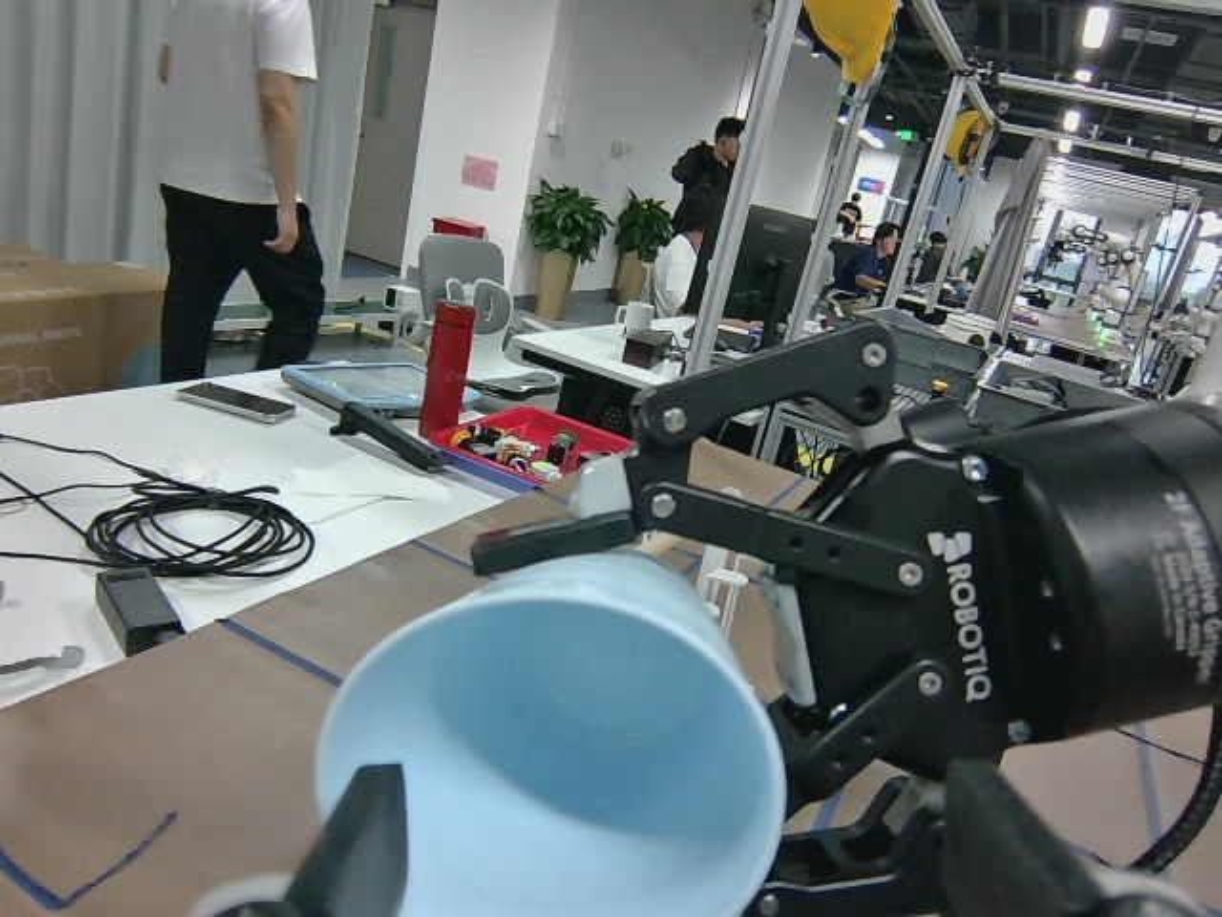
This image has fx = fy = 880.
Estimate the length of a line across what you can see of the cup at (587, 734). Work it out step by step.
True size ≈ 8.5 cm
Edges: (321, 734), (774, 734)
Apparent size = 774 − 321 = 453 px
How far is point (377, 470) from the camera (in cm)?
110.1
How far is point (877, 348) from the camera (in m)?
0.207
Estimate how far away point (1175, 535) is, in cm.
18.8
